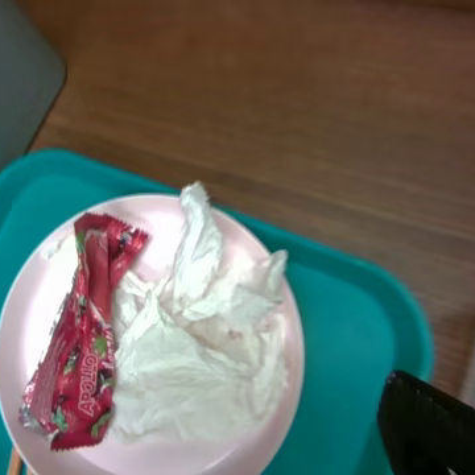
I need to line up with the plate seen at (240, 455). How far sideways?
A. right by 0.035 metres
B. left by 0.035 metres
A.
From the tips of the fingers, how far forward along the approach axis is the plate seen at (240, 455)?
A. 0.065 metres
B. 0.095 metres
B.
